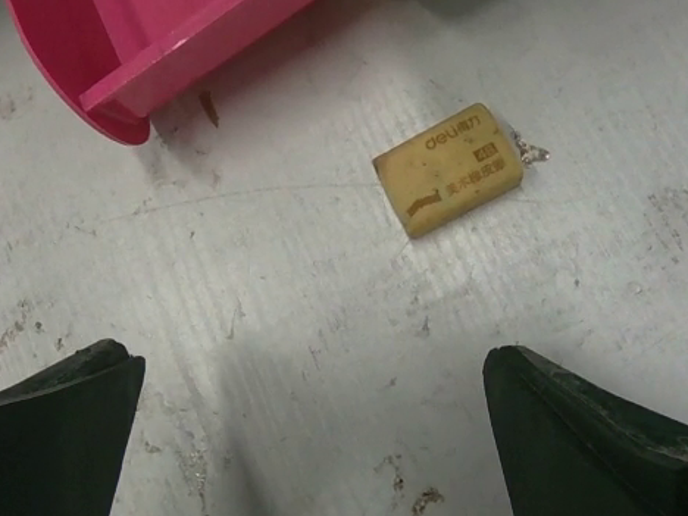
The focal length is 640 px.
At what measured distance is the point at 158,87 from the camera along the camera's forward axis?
16.4cm

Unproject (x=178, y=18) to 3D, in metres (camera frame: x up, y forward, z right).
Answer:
(0.071, 0.189, -0.049)

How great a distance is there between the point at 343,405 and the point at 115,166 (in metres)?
0.100

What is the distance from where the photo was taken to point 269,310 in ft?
0.583

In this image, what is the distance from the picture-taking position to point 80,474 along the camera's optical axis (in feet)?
0.368

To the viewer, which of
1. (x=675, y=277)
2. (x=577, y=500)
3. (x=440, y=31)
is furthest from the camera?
(x=440, y=31)

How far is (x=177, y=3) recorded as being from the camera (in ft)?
0.623

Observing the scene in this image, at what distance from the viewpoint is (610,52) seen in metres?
0.170

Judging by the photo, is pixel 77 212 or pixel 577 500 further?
pixel 77 212

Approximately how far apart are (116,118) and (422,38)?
86mm

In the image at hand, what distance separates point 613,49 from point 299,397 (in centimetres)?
12.4

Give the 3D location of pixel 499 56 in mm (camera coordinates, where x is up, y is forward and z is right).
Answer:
(54, 176, 42)

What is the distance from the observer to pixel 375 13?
0.185m

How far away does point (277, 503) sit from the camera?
169mm

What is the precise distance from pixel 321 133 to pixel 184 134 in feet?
0.139

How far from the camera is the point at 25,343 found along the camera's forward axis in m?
0.192

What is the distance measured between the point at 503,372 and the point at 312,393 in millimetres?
57

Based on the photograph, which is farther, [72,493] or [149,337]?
[149,337]

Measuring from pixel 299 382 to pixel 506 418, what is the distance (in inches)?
2.35

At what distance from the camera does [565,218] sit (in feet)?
0.545

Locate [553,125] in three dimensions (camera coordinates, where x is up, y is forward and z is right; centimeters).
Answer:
(3.5, 17.0, 5.5)

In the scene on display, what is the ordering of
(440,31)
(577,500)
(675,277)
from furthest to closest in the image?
(440,31) > (675,277) > (577,500)
